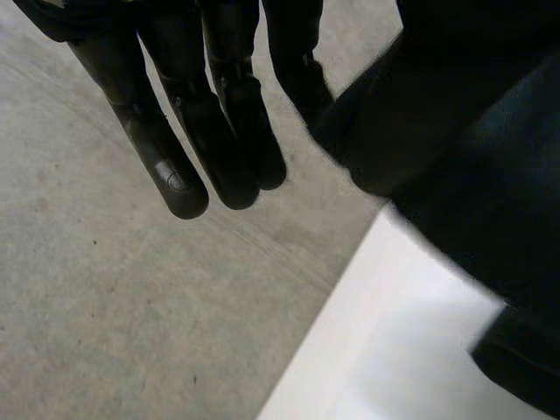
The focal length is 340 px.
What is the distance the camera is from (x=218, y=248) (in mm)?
497

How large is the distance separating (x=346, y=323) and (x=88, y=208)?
371 millimetres

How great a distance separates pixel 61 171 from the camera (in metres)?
0.466

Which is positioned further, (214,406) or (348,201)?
(348,201)

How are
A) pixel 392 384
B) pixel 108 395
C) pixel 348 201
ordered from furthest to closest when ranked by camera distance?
pixel 348 201
pixel 108 395
pixel 392 384

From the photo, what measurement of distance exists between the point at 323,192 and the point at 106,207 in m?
0.319

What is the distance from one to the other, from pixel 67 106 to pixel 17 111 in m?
0.063

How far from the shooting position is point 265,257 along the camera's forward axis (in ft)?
1.673

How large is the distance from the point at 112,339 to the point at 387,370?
349mm

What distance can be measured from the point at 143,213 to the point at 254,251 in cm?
16.6

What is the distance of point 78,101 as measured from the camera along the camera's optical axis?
0.486 meters

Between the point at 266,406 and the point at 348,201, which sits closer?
the point at 266,406

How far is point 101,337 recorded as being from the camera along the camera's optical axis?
44.2 centimetres

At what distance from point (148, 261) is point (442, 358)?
0.378 metres

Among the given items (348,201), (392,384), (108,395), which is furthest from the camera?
(348,201)

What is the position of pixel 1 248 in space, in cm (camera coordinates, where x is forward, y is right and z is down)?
(43.3, -35.6, 4.6)

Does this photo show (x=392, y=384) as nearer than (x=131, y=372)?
Yes

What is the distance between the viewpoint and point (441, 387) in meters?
0.224

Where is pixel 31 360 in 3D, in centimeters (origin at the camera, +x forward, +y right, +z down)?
(42.0, -30.7, 18.2)

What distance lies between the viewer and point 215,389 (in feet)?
1.518

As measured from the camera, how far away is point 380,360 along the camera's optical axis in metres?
0.301

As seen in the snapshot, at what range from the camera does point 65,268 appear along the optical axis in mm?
446

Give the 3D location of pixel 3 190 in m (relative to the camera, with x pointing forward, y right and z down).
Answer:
(0.445, -0.363, -0.030)
